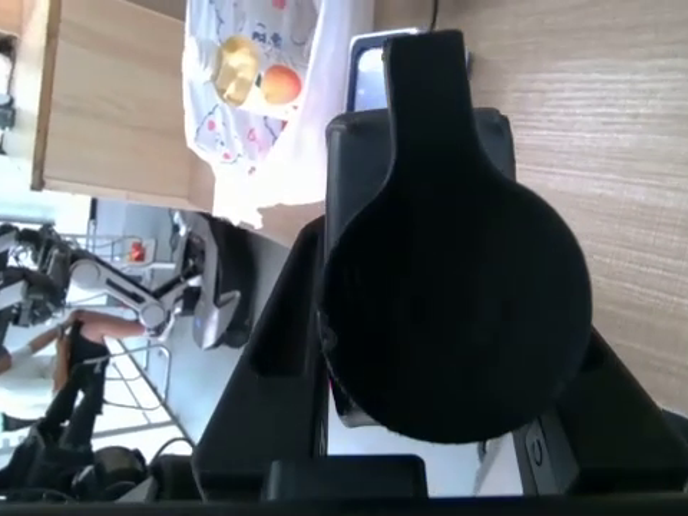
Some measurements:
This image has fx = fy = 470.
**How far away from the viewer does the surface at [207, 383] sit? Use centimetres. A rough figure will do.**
246 centimetres.

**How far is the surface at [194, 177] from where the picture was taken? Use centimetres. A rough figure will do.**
93 centimetres.

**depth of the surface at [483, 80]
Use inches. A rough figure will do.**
15 inches.

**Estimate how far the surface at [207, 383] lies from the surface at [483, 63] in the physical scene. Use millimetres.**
2371 millimetres.

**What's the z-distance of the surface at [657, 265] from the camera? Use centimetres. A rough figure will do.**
28 centimetres.

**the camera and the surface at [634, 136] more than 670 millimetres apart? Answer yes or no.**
No.

